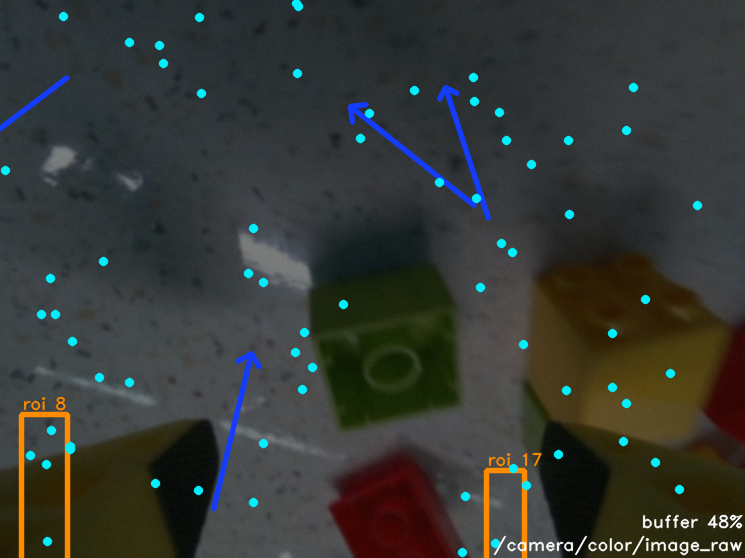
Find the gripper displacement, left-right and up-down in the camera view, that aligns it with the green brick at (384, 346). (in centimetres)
0.1 right and 1.3 up
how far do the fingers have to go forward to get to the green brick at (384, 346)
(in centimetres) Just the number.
1.6
